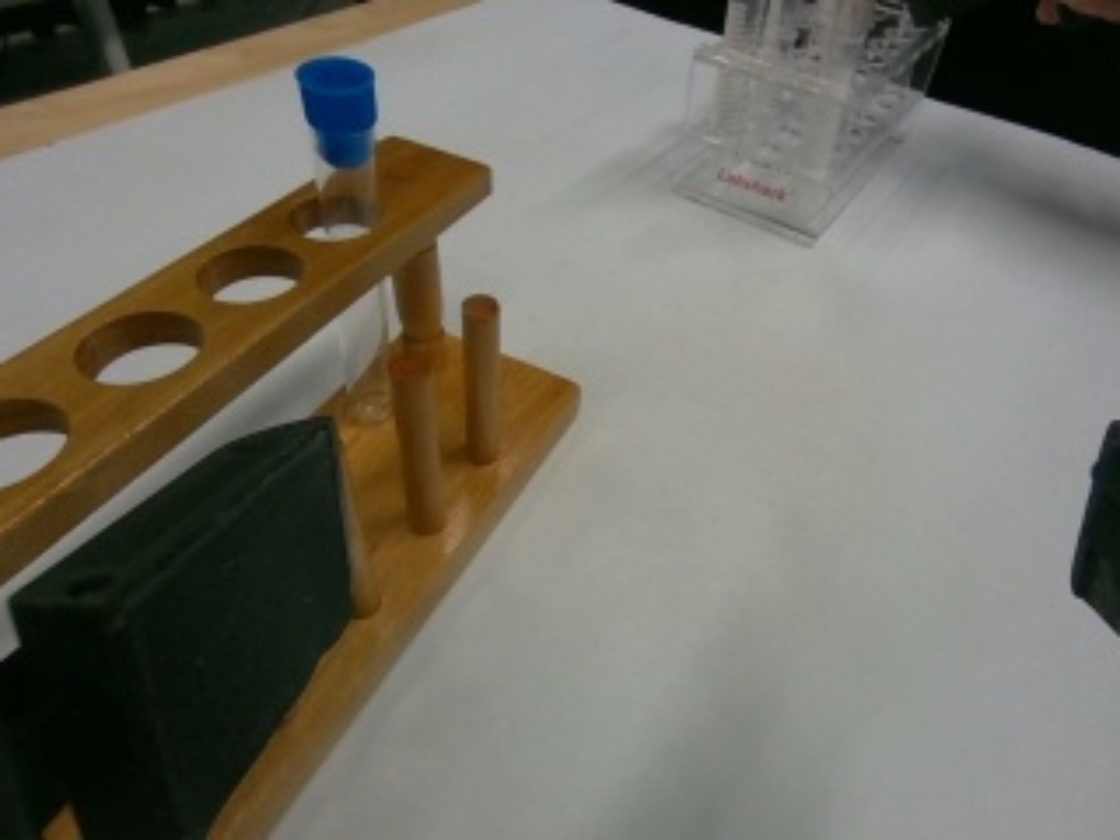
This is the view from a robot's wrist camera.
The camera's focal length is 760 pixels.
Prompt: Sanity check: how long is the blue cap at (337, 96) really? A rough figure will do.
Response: It comes to about 0.02 m.

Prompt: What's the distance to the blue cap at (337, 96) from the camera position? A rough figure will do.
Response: About 0.16 m.

